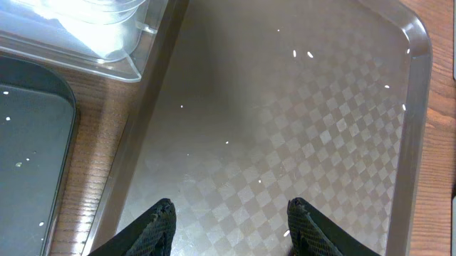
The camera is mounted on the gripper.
(1) Is the black tray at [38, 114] still farther away than 9 cm along the line the tool tip is pointing?
Solution: no
(2) Lateral shift needed to align the end effector with the black tray? Answer in a sentence.
Solution: The sideways correction needed to align the end effector with the black tray is 12.5 cm to the left.
(3) On the wrist camera, does the arm need to shift up or down to be pointed dead at the black tray? Answer in a sentence.
Solution: In the wrist camera image, pointing straight at the black tray requires the gripper to move up.
